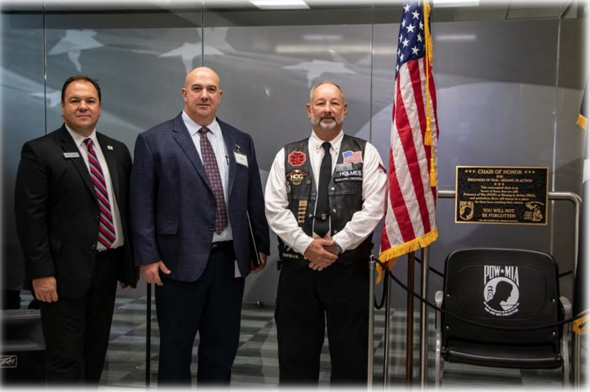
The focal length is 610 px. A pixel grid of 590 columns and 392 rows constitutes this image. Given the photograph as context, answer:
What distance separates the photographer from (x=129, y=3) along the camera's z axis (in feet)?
14.3

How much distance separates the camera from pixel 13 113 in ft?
14.8

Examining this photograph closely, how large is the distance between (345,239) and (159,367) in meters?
1.21

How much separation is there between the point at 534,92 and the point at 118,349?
3338 millimetres

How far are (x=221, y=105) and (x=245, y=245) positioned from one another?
1.38 m

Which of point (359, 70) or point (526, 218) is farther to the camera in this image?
point (359, 70)

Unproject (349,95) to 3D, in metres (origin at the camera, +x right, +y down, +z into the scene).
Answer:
(0.37, -0.68, 4.12)

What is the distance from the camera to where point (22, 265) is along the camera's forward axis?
14.8ft

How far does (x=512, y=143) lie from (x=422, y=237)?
1231 millimetres

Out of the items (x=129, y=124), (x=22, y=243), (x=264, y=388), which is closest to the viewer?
(x=22, y=243)

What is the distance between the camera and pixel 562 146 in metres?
3.88

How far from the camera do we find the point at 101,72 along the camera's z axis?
439 cm

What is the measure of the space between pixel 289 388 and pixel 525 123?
7.29 ft

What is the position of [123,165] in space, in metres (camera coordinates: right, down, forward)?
(-0.92, -0.16, 3.29)

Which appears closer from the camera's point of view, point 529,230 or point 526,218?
point 526,218

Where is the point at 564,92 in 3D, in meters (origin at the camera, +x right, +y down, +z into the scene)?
(1.70, -0.65, 3.87)

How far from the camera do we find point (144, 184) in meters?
3.13

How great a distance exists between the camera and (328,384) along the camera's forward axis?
3.78 metres

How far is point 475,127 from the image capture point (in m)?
4.00

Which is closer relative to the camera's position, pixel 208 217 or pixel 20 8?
pixel 208 217

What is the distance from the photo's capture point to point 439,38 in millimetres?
4000

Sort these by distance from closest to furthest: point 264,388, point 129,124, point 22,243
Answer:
point 22,243, point 264,388, point 129,124

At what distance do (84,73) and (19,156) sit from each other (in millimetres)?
805
